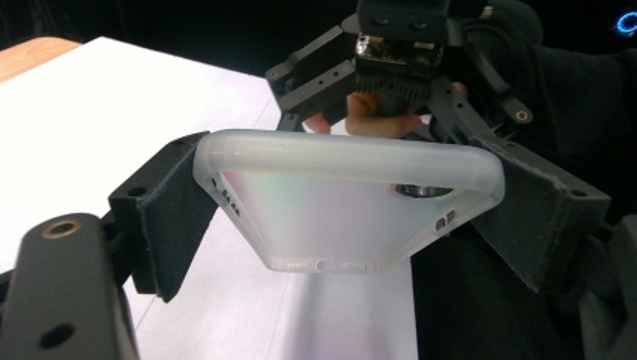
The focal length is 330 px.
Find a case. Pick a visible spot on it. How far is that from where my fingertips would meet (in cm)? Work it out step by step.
Where the fingertips would meet: pixel (332, 165), depth ≈ 10.8 cm
Case: pixel (337, 203), depth ≈ 9.5 cm
Forward = object depth - fingertip depth = 9.5 - 10.8 = -1.3 cm
Right of the fingertips ≈ 0.1 cm
Down from the fingertips ≈ 1.1 cm
Straight-line distance = √(forward² + right² + down²) = √((-1.3)² + 0.1² + 1.1²) = 1.7 cm
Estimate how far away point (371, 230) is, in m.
0.113
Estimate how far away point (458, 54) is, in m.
0.184
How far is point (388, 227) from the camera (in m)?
0.110
